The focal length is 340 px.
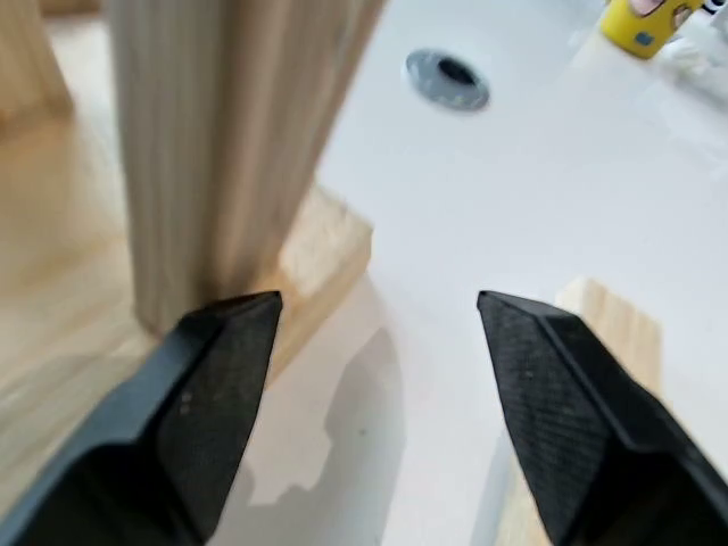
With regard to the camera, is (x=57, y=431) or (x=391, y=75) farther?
(x=391, y=75)

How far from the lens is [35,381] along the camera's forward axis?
0.085m

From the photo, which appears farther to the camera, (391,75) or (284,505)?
(391,75)

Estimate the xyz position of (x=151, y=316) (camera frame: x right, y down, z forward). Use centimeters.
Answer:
(-6.1, 0.8, 9.7)

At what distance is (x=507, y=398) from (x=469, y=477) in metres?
0.041

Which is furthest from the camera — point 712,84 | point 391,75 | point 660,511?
point 712,84

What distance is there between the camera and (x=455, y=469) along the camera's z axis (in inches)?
4.32

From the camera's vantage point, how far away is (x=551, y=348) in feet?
0.213

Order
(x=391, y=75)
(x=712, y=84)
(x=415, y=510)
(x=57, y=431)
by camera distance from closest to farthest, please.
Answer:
(x=57, y=431) < (x=415, y=510) < (x=391, y=75) < (x=712, y=84)

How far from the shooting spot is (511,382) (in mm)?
83

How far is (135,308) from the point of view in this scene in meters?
0.099

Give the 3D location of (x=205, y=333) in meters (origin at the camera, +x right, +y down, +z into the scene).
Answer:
(-0.032, 0.009, 0.066)

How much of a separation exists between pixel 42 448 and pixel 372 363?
8.7 centimetres

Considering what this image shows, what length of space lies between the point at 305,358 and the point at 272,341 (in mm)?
26

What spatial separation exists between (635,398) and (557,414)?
0.012 meters

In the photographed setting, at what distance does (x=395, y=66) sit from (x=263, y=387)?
21.6cm

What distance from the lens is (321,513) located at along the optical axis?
0.097 meters

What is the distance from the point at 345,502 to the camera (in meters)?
0.100

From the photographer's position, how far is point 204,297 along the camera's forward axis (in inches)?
3.37

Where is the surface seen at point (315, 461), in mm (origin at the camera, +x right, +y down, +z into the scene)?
(-16, 51, 103)

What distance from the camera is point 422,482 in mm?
106

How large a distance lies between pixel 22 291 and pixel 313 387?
0.085 metres

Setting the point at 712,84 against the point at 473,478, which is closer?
the point at 473,478
